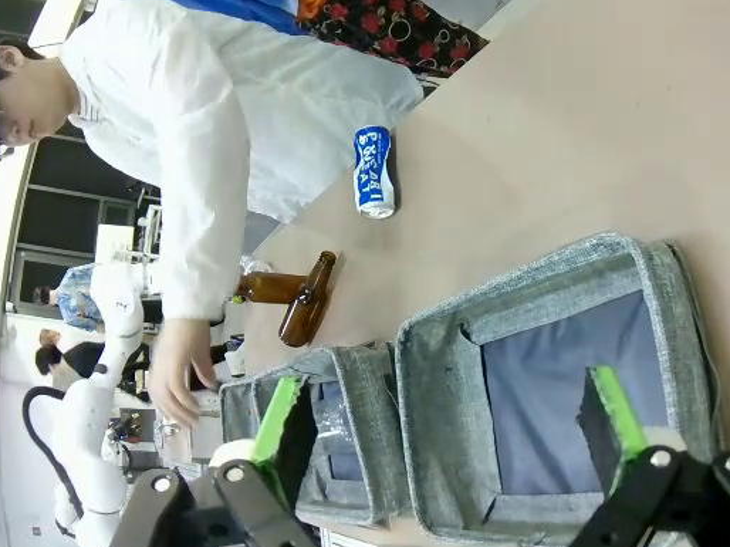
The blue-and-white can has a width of 4.9 centimetres.
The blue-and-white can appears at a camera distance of 67.8 centimetres.
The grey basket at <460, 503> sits 47.3 centimetres from the camera.
